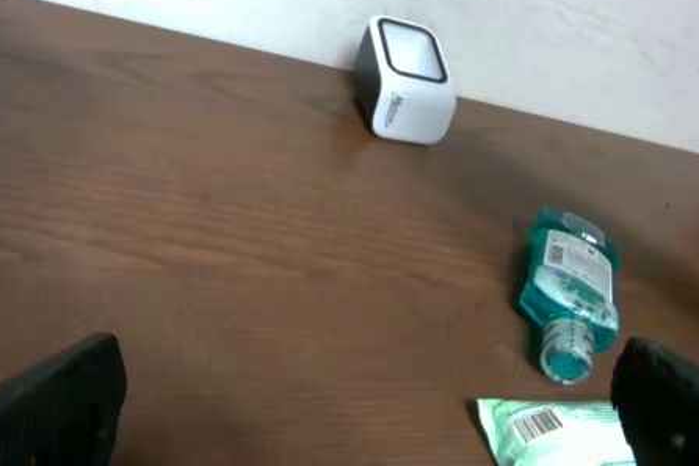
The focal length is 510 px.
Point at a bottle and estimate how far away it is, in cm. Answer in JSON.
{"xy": [566, 298], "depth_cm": 35.1}
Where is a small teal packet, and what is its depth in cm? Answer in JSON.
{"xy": [566, 433], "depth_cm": 27.2}
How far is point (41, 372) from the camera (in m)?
0.075
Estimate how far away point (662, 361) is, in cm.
8.1
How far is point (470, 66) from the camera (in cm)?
65.3
